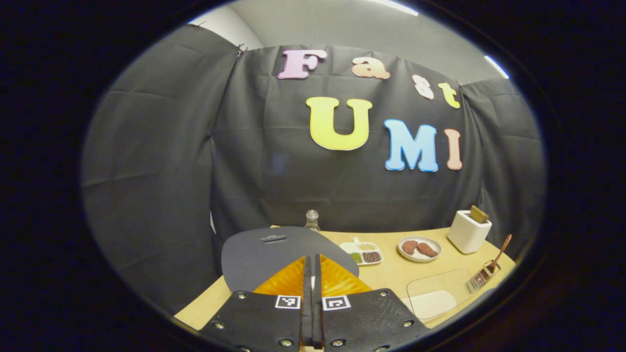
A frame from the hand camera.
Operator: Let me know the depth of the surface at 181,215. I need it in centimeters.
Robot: 54.1cm
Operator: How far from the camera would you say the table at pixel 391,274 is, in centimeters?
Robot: 36.9cm
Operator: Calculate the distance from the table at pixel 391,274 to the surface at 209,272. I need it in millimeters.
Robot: 971mm
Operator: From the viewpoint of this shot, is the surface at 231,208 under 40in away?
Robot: yes
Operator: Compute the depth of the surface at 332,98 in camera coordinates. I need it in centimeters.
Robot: 73.5cm
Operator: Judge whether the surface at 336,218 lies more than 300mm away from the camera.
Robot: yes
